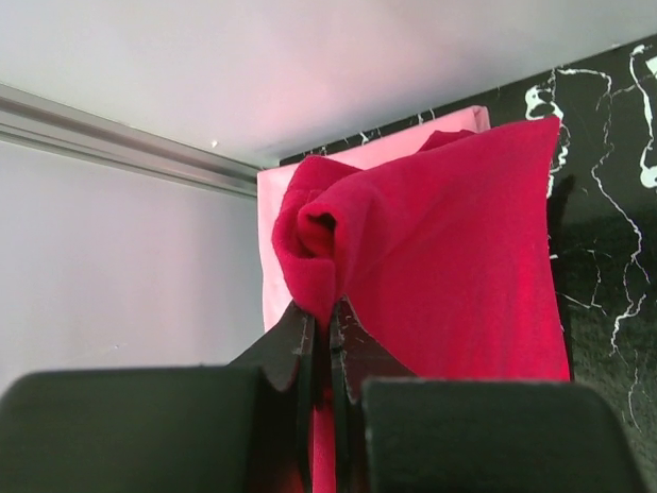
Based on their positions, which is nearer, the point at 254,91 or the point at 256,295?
the point at 254,91

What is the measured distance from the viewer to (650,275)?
0.280 metres

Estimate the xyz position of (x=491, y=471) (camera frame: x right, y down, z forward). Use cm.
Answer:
(1.2, 1.6, 3.0)

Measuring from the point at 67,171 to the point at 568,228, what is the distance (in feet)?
1.300

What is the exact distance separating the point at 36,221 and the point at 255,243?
0.766ft

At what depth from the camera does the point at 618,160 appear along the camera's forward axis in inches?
11.66

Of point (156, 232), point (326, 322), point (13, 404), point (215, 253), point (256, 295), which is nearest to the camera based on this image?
point (13, 404)

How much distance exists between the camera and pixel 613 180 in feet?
0.974

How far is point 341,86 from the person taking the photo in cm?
33.0

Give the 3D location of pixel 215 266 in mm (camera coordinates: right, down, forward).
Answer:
(-122, 21, 445)

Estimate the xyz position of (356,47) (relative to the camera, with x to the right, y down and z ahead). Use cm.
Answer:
(1.9, -13.6, 28.2)

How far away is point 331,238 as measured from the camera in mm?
123

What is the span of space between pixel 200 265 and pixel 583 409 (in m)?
0.426

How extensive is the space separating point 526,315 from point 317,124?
9.82 inches

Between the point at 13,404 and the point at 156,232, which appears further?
the point at 156,232

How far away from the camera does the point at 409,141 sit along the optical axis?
350 mm

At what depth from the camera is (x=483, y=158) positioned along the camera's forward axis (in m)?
0.216

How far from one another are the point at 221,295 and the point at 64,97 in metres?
0.231

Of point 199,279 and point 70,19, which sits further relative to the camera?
point 199,279

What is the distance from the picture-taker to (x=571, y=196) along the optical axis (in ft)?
1.022

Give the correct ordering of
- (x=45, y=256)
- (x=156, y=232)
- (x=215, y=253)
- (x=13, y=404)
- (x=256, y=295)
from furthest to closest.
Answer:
1. (x=256, y=295)
2. (x=215, y=253)
3. (x=156, y=232)
4. (x=45, y=256)
5. (x=13, y=404)

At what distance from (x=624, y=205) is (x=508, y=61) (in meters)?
0.136

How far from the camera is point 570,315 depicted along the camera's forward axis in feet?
1.001
